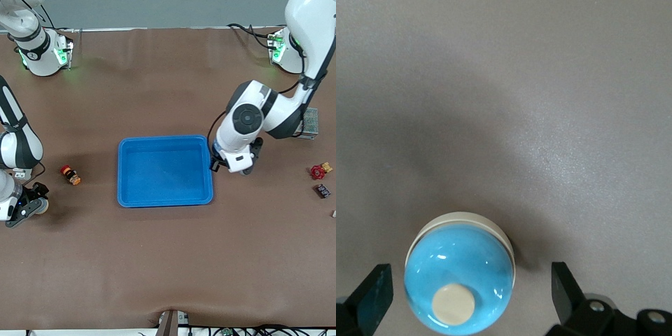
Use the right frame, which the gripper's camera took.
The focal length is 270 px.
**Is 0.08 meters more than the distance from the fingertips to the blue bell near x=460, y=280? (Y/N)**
Y

